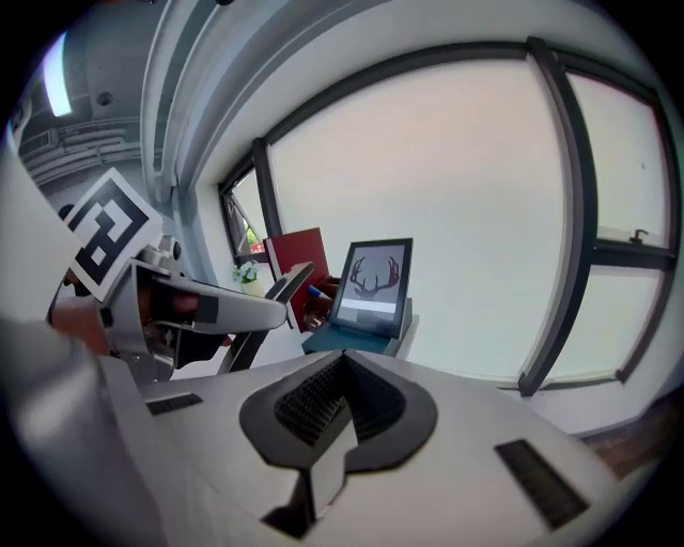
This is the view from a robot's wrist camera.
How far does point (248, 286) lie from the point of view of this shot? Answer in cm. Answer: 76.2 cm
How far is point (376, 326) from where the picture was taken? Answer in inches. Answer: 11.2 in
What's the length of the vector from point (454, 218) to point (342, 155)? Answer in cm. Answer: 62.0 cm
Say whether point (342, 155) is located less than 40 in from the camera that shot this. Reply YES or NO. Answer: YES
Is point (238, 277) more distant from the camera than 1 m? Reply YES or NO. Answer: NO
